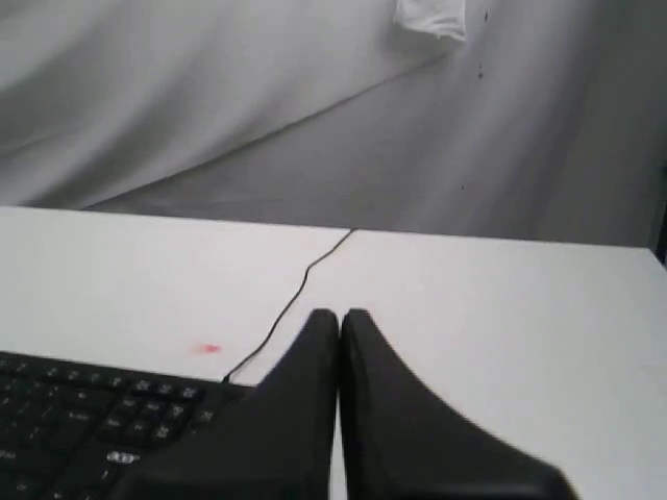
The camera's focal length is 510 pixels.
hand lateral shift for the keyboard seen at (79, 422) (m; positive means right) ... -0.18
